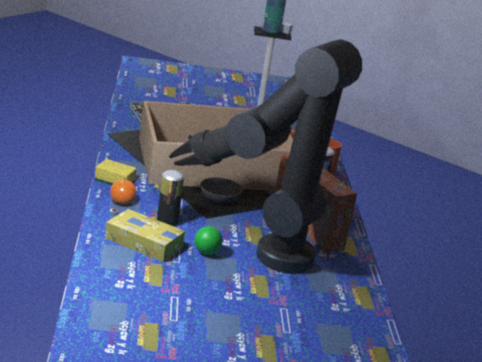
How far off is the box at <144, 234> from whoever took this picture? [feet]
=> Around 7.1 feet
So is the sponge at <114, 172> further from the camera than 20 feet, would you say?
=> No
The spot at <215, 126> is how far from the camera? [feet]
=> Around 9.1 feet
